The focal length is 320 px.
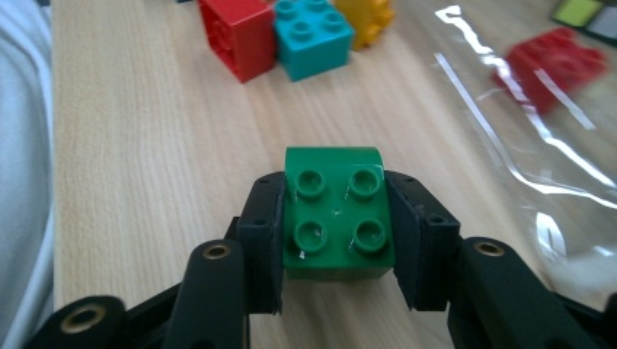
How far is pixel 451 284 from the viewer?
72 mm

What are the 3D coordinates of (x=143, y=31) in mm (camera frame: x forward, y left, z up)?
(166, 87, 76)

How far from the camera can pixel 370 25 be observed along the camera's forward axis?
6.08 inches

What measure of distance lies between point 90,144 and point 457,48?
0.185 meters

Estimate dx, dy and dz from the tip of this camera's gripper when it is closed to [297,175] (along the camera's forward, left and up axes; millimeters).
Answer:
(-21, 12, 6)

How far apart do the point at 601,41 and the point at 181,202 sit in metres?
0.237

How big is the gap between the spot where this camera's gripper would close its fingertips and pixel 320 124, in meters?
0.042

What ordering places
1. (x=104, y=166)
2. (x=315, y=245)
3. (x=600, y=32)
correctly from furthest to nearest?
(x=600, y=32), (x=104, y=166), (x=315, y=245)

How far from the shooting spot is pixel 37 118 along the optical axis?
0.163 m

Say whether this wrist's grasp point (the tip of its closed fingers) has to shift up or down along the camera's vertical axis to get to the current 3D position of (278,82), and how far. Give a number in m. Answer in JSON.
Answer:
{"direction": "up", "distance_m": 0.051}

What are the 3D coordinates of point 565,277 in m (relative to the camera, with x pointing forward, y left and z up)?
(0.115, -0.094, -0.037)

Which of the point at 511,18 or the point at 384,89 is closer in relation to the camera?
the point at 384,89

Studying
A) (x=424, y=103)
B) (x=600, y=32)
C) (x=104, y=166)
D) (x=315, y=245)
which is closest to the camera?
(x=315, y=245)

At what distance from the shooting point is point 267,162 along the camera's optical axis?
132mm

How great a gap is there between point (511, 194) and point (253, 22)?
0.421ft

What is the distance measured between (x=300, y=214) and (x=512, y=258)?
0.165 feet

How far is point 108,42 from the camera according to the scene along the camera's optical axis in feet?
0.526

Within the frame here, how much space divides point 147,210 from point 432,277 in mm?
102

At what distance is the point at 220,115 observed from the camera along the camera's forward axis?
0.142 meters

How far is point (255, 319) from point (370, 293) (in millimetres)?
40

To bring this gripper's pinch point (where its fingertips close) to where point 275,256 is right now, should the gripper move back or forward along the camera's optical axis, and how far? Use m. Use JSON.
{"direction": "back", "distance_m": 0.040}

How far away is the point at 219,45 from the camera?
0.154m

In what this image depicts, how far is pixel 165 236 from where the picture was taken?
116mm

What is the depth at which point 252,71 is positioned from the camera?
15.0 cm

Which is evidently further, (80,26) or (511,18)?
(511,18)

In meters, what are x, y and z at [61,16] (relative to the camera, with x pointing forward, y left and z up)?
(0.167, 0.131, 0.084)

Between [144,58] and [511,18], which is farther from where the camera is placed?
[511,18]
